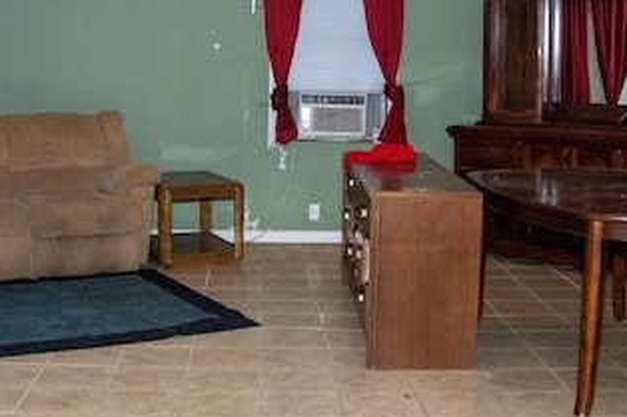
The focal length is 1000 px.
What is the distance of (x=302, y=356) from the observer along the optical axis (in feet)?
14.1

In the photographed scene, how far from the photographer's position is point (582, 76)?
20.4 feet

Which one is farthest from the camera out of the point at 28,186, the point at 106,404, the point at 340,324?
the point at 28,186

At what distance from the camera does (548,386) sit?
4.02 meters

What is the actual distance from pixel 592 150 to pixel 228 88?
232 centimetres

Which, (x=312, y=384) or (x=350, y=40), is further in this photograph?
(x=350, y=40)

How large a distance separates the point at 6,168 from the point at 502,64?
3149 mm

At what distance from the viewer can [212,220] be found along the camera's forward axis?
6.62 m

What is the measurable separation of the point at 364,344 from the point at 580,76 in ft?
8.67

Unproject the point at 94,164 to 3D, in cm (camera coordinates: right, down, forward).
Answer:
(-132, -26, 593)

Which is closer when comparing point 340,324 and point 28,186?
point 340,324

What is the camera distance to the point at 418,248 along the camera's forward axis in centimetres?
406

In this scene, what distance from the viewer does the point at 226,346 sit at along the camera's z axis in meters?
4.40

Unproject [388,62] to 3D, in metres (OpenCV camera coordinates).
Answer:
(0.49, -0.96, 6.54)

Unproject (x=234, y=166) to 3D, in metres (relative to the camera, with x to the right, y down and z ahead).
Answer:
(-0.53, -0.28, 6.68)

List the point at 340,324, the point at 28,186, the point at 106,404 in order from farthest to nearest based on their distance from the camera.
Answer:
1. the point at 28,186
2. the point at 340,324
3. the point at 106,404

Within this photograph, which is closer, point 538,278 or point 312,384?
point 312,384

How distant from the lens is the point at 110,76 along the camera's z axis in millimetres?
6544

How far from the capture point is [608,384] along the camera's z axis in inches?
160

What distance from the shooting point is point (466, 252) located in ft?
13.4

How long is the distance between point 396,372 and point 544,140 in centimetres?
253

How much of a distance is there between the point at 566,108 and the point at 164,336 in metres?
3.06

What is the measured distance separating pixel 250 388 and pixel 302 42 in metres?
3.25
